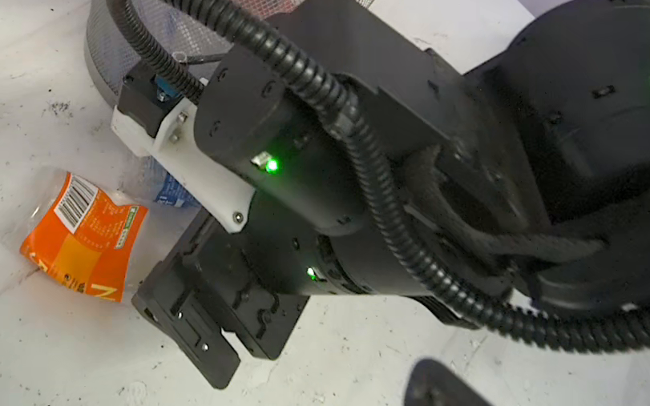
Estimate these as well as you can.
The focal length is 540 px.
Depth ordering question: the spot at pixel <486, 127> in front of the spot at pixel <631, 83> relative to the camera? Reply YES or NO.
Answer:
NO
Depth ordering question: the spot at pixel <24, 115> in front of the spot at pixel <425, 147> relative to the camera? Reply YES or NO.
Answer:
NO
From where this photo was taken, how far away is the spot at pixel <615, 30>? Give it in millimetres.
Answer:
roughly 202 mm
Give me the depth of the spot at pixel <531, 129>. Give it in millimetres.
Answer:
roughly 204 mm
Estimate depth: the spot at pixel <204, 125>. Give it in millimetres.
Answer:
roughly 195 mm
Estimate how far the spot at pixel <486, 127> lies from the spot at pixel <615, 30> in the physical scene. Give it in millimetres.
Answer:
roughly 45 mm
